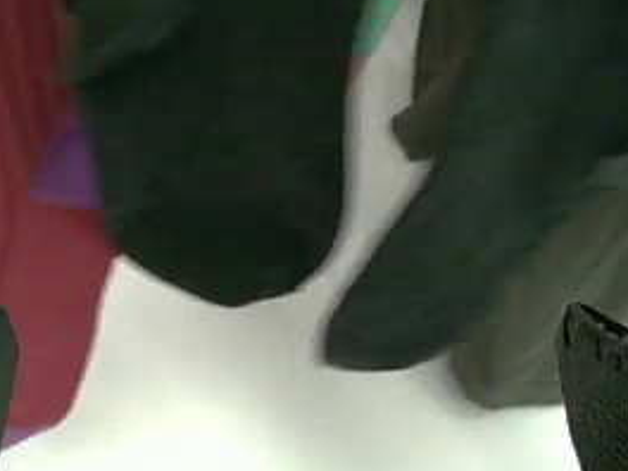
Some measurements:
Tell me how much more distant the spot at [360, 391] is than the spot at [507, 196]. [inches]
12.6 inches
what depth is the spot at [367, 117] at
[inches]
28.4 inches
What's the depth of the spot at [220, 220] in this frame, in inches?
11.8 inches
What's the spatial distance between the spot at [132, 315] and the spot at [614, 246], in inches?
11.6 inches
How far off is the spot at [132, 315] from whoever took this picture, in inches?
23.1 inches
